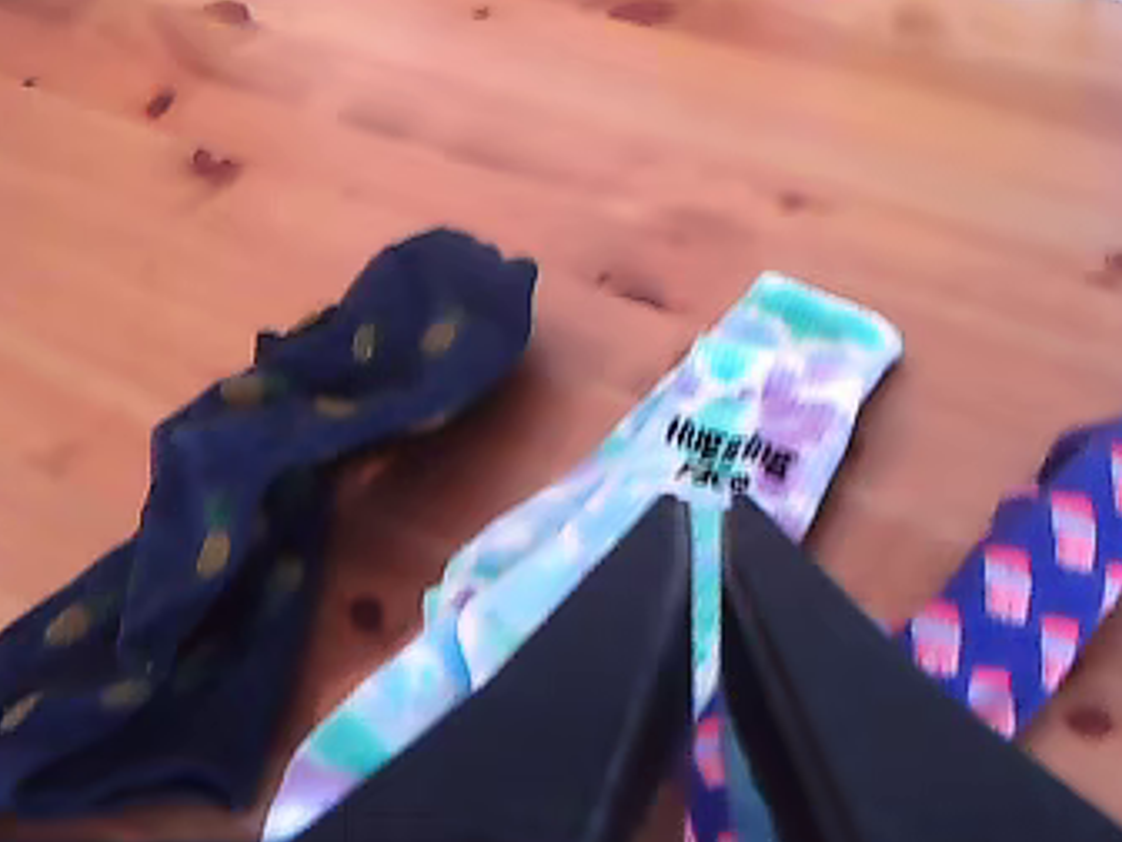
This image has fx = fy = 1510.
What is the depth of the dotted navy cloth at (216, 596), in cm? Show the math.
Physical size ≈ 25.6 cm
Opposite edges: (38, 813), (500, 254)
Size in the image = √((500 − 38)² + (813 − 254)²) = 725 px
Depth = focal length × physical size ÷ size in the image = 1510 × 25.6 ÷ 725 = 53.3 cm
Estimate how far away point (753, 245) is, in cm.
66.2
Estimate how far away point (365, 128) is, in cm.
76.2
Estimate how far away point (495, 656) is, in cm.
45.9
